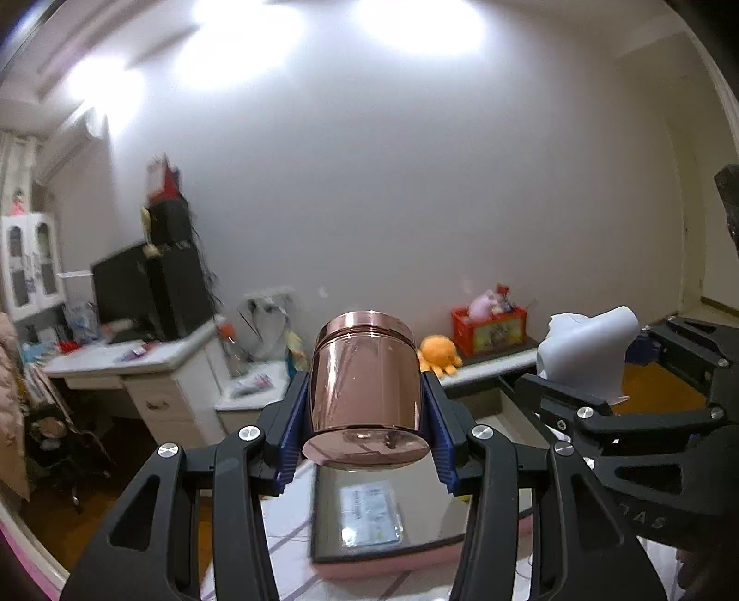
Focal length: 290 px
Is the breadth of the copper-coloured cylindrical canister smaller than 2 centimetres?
Nope.
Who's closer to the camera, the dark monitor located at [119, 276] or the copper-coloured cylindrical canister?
The copper-coloured cylindrical canister.
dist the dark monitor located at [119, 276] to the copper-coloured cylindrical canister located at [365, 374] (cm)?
156.0 centimetres.
